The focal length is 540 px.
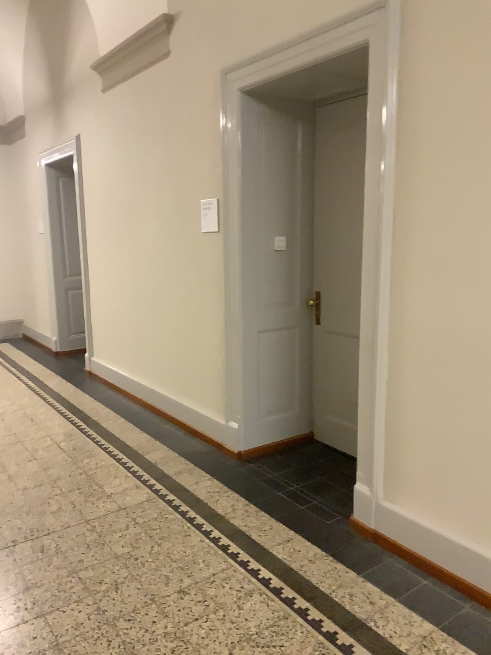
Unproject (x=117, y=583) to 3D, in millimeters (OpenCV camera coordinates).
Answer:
(-553, 1146, 2375)

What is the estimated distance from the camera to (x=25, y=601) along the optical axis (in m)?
2.26

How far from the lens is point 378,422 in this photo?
2.63 metres

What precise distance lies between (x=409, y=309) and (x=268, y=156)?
1544 millimetres

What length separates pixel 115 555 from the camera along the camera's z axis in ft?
8.46

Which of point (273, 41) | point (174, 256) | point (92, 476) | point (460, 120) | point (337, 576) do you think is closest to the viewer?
point (460, 120)

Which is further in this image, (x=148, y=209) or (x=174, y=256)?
(x=148, y=209)

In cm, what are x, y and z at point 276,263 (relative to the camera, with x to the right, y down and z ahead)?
(21, -38, 363)

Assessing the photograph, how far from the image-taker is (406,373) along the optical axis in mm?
2492

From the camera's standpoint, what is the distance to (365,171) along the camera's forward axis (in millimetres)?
2535

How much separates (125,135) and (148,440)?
262 cm

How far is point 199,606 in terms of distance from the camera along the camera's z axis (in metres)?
2.23

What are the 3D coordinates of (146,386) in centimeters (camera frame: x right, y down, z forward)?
(-87, 58, 480)

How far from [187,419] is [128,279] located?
1.49 metres

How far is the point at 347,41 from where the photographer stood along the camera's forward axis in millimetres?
2578

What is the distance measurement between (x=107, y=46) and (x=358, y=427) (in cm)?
402

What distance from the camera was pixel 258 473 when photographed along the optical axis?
3.44 meters

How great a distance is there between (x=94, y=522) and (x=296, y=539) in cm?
106

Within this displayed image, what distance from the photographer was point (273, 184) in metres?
3.52

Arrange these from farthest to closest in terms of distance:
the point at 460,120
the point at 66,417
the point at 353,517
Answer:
the point at 66,417 → the point at 353,517 → the point at 460,120

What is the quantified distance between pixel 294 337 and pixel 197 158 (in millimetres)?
1433

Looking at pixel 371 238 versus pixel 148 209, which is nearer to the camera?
pixel 371 238

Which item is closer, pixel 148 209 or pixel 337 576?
pixel 337 576
